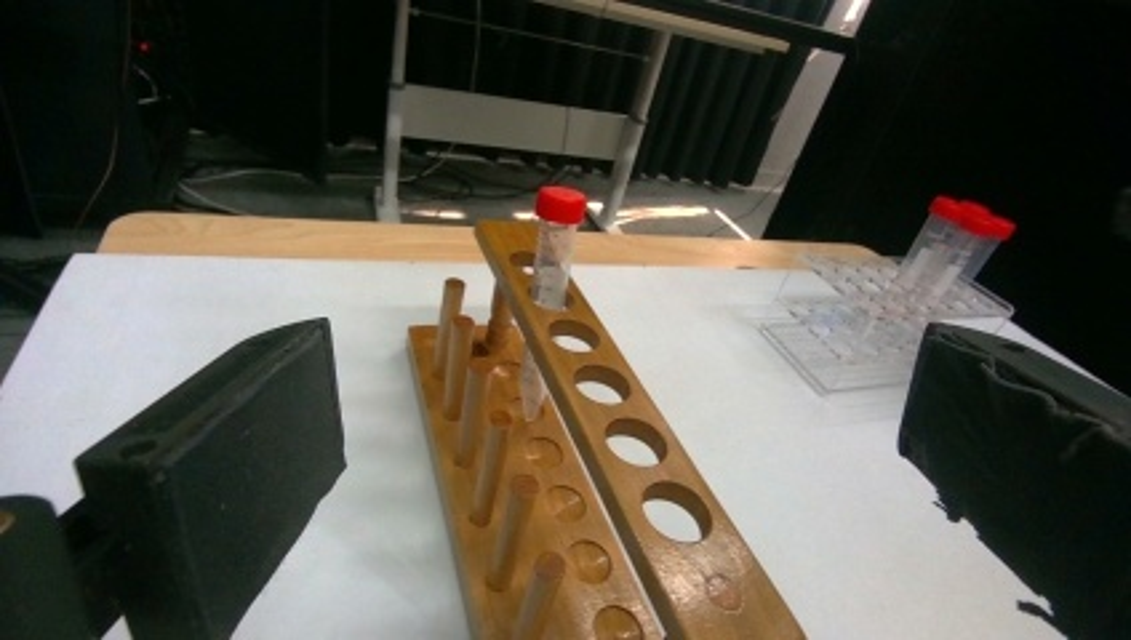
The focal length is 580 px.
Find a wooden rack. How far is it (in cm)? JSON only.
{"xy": [665, 596], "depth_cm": 15.7}
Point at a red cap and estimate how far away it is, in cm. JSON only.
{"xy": [558, 206], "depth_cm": 24.3}
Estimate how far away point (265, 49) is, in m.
1.491
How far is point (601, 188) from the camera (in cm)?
233.3
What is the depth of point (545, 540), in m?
0.244
